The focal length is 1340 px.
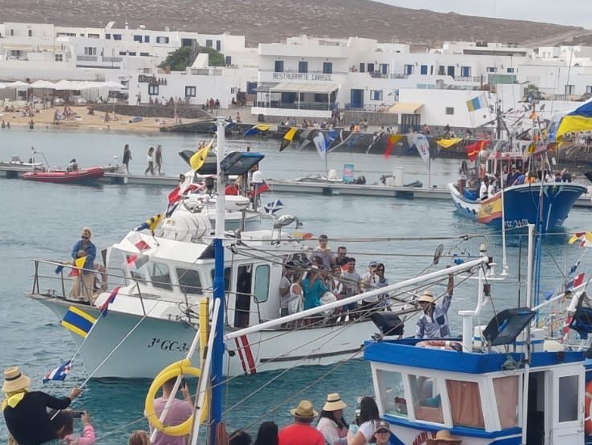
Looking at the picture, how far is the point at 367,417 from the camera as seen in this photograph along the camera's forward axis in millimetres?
14357

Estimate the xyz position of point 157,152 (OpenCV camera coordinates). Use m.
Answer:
(-7.62, -3.81, 75.29)

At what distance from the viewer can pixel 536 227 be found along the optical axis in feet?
51.9

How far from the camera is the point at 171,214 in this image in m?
27.0

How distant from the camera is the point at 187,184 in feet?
94.5

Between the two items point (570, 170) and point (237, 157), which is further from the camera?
point (570, 170)

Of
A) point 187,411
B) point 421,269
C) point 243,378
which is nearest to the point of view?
point 187,411

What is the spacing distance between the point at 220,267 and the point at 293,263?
502 inches

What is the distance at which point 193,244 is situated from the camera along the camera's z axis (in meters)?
25.8

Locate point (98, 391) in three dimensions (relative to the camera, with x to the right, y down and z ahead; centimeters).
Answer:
(-371, 318, 2549)

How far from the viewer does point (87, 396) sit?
82.1 feet

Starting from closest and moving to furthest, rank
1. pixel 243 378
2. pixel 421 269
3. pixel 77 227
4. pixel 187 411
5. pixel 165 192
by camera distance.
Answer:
pixel 187 411 < pixel 243 378 < pixel 421 269 < pixel 77 227 < pixel 165 192

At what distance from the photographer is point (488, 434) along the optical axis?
46.6ft

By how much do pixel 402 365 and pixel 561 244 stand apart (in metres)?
37.9

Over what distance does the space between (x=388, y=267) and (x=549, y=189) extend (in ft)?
31.7

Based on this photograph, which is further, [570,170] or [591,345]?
[570,170]

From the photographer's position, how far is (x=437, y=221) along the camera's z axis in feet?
196

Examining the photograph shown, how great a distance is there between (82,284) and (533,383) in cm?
1503

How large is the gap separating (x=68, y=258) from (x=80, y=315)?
17.8 metres

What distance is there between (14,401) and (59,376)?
10.2ft

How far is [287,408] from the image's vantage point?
79.6ft

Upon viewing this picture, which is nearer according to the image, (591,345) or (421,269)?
(591,345)

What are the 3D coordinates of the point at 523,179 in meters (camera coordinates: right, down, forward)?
(9.71, -1.86, 56.82)
